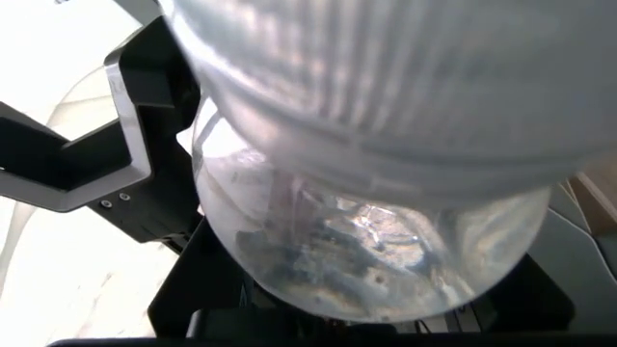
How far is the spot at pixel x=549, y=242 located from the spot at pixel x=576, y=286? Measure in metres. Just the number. 0.159
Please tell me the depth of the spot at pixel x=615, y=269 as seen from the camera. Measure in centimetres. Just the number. 94.2
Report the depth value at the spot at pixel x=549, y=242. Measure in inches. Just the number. 42.6
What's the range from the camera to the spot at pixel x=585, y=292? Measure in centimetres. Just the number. 95.0
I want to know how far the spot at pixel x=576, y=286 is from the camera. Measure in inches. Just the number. 38.2
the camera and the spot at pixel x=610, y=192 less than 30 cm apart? nope
